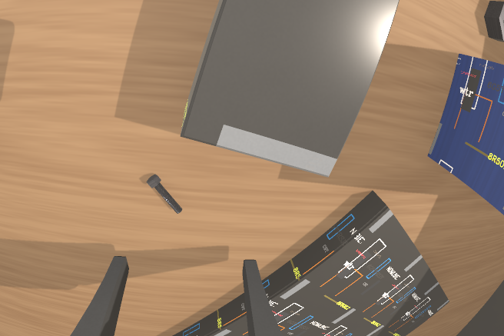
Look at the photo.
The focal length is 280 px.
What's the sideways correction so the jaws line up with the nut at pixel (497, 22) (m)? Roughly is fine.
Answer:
Right by 0.14 m
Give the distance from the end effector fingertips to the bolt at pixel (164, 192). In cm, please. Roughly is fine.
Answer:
Approximately 3 cm
